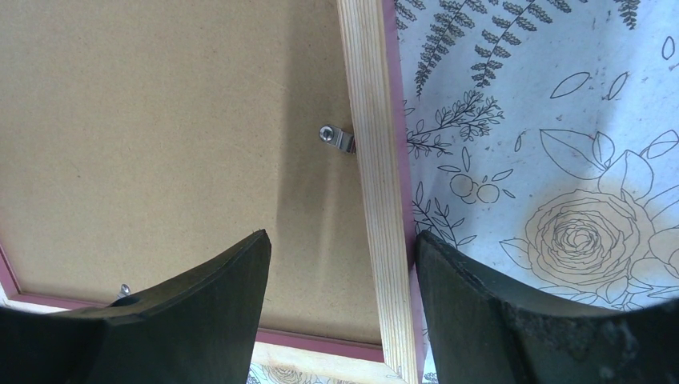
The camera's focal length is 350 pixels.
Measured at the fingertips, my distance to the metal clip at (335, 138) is 4 centimeters.
